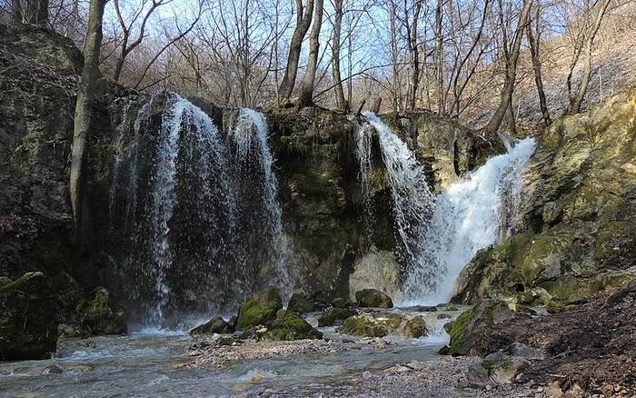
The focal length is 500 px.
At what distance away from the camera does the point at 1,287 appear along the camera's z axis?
665cm

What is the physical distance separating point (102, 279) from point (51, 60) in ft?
19.8

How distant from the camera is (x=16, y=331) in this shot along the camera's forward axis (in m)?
6.55

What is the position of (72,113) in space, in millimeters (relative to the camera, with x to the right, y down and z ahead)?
(-6030, -2107, 12328)

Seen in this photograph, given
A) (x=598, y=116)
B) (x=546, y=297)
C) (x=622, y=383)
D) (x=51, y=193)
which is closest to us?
(x=622, y=383)

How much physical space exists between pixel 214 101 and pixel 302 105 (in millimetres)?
15075

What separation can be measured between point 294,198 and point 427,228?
163 inches

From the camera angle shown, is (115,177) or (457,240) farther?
(457,240)

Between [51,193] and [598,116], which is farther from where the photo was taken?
[598,116]

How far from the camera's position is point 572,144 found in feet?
45.5

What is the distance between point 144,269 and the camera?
12.1 meters

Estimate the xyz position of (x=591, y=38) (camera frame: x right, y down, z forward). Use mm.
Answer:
(9796, -5735, 17969)

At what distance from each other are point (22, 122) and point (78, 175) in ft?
7.51

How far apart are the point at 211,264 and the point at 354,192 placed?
4.87m

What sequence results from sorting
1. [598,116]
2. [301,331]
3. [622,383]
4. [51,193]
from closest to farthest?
[622,383]
[301,331]
[51,193]
[598,116]

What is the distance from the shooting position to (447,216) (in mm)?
15117

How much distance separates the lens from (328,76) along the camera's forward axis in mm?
34969

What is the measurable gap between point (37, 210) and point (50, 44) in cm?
503

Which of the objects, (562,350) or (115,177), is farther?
(115,177)

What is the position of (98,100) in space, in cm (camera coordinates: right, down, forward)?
(-569, -256, 1303)

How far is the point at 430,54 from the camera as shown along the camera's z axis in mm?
18312

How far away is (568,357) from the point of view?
418 centimetres

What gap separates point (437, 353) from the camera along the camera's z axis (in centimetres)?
587
